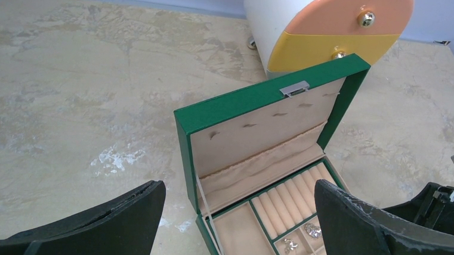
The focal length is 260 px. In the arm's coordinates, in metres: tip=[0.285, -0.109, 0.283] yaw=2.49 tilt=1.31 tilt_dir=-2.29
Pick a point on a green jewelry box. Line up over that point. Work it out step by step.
Green jewelry box: pixel (256, 132)
Where the gripper would land: (204, 236)
Offset right in the picture ≈ 0.041 m
Offset up in the picture ≈ 0.102 m
Picture right, in the arm's axes = (cos(yaw), sin(yaw)) = (cos(2.49), sin(2.49)) = (-0.795, 0.606)
Picture up, in the arm's axes = (-sin(yaw), cos(yaw)) = (-0.606, -0.795)
Move = offset right · picture right + offset up · picture up = 0.041 · (-0.795, 0.606) + 0.102 · (-0.606, -0.795) = (-0.094, -0.056) m
Target = tip + move = (0.285, -0.109) + (-0.094, -0.056) = (0.191, -0.165) m
Length of the move = √((-0.094)² + (-0.056)²) = 0.109 m
Already lined up (within 0.02 m)? 0.109 ≥ 0.02, so no
